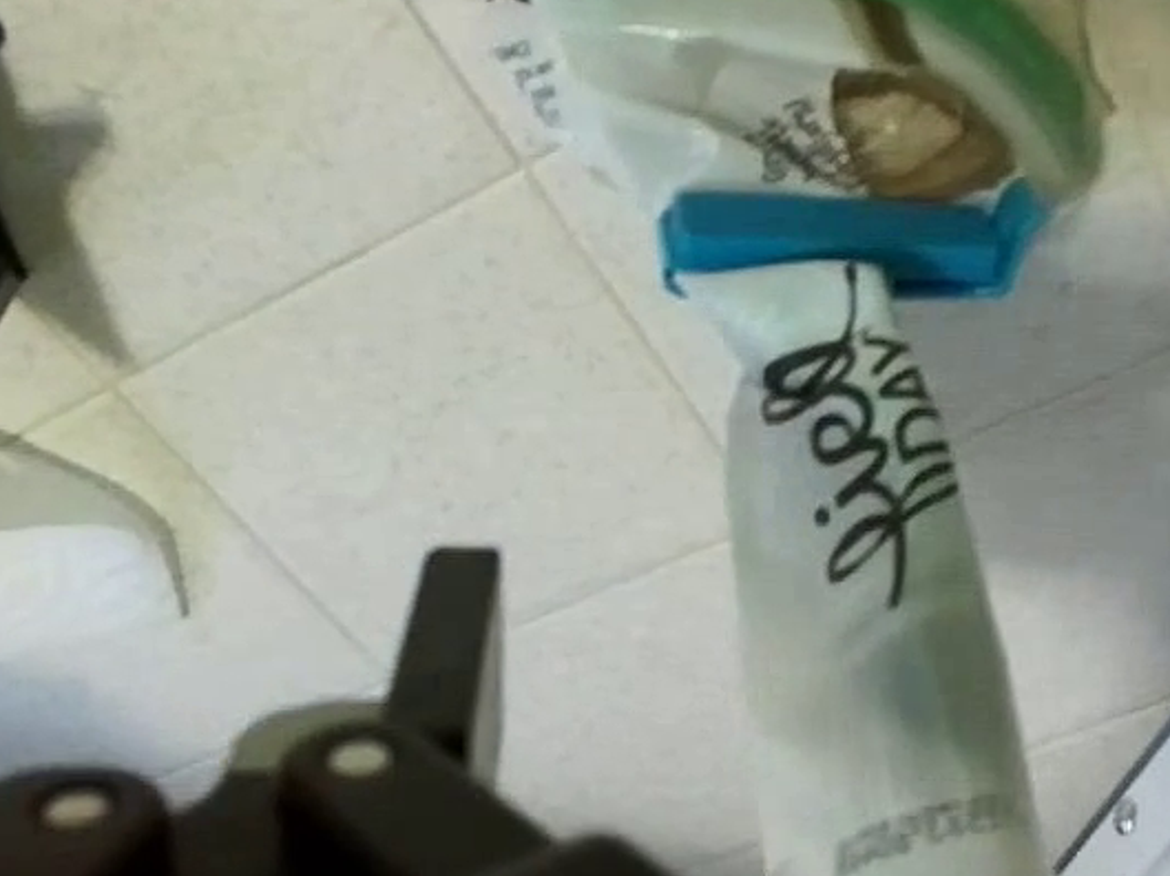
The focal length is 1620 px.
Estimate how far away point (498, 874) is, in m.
0.097
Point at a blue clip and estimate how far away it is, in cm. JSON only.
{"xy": [949, 248], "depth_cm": 25.4}
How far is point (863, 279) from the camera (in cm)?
23.2
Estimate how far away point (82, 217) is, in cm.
33.3
